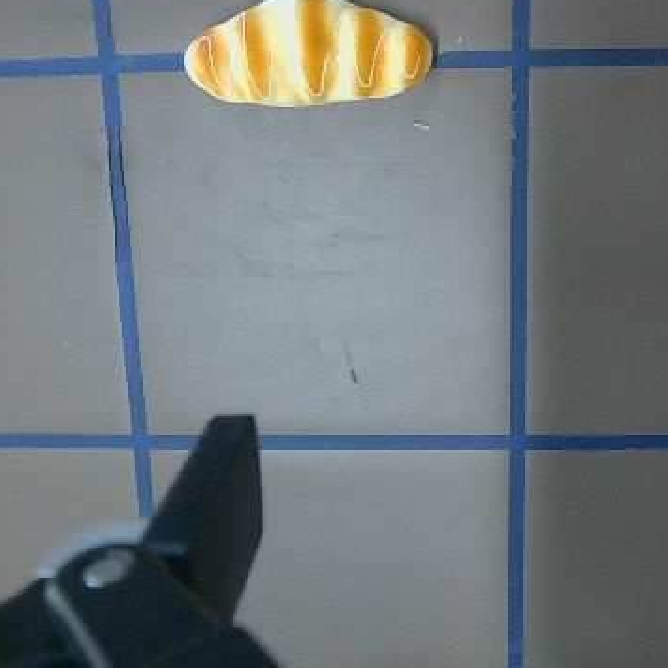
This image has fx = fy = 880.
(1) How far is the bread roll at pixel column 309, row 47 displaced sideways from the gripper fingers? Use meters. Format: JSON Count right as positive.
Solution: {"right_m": -0.100}
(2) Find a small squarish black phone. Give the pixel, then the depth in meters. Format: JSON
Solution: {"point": null, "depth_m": null}
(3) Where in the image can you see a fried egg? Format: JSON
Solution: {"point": null}
